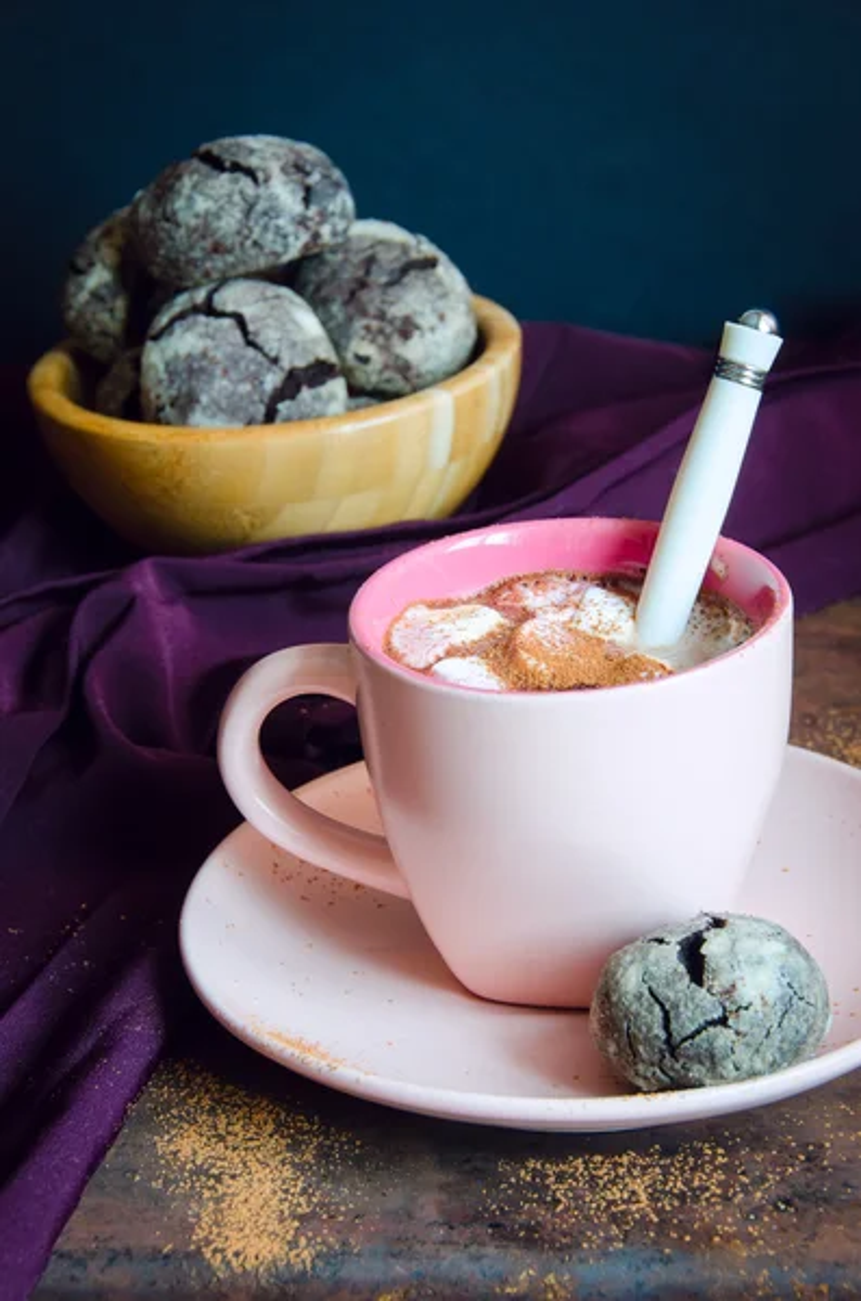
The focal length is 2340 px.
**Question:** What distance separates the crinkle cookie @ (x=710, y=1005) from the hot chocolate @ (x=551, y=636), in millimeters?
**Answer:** 88 mm

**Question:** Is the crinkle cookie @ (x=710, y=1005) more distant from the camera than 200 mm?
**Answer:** Yes

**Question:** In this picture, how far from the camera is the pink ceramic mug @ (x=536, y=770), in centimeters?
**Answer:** 45 cm

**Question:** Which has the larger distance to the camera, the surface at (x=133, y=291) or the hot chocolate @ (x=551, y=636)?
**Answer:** The surface at (x=133, y=291)

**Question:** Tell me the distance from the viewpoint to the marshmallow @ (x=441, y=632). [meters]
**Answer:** 0.49 m

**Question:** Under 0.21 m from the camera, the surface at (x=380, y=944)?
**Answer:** No

